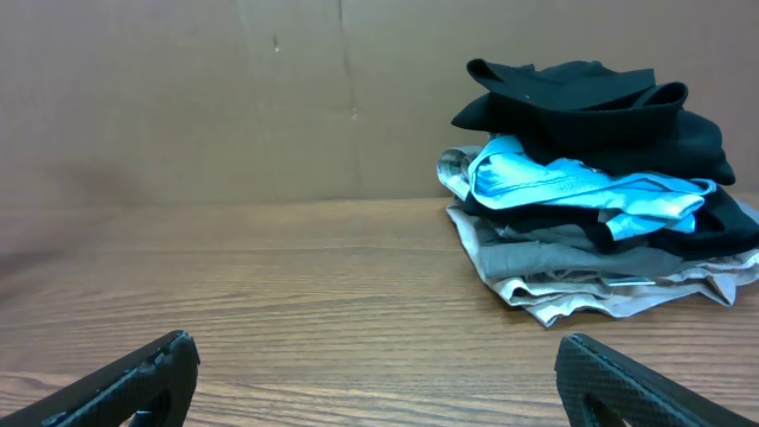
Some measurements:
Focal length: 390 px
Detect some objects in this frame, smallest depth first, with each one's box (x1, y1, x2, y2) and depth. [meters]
- black cloth: [452, 59, 735, 185], 0.293 m
- black cloth: [464, 187, 759, 260], 0.328 m
- light blue cloth: [468, 135, 716, 240], 0.350 m

